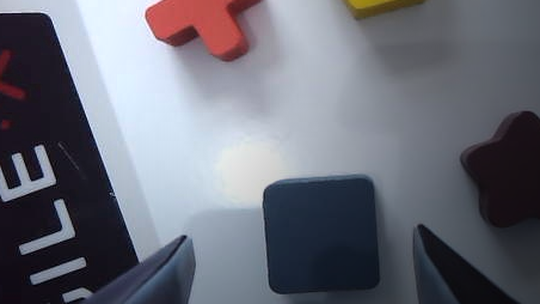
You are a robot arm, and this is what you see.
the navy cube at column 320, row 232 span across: 3.3 cm
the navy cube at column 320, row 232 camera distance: 15.9 cm
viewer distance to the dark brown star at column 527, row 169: 15.6 cm
